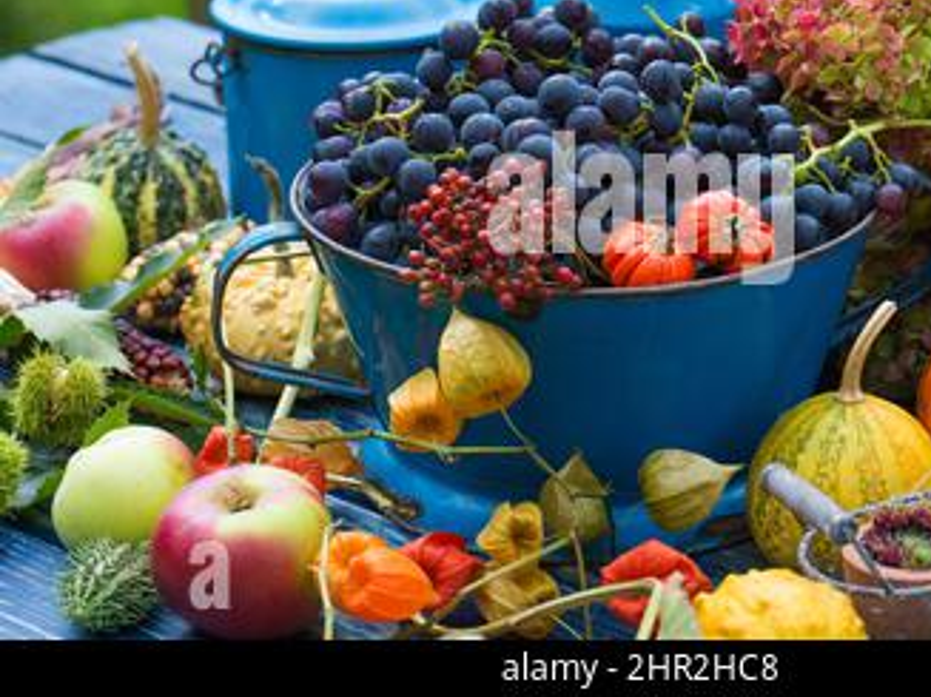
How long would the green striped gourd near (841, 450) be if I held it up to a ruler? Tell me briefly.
Around 13 cm long.
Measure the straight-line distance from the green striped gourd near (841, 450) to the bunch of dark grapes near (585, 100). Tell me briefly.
Best guess: 21 cm.
